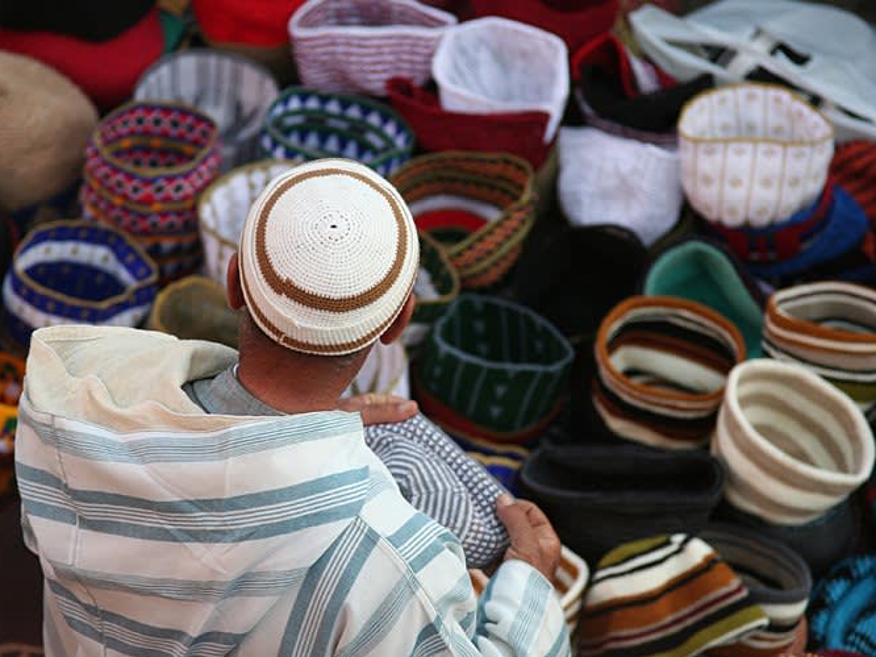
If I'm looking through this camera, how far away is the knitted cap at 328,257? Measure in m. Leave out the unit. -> 1.603
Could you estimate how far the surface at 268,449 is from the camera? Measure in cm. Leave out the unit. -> 159.5
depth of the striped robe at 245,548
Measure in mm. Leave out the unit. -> 1596
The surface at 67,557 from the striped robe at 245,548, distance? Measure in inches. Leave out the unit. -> 7.6
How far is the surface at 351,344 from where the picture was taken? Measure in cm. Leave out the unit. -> 164.5
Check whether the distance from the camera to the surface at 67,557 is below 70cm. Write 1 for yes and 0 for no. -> 0
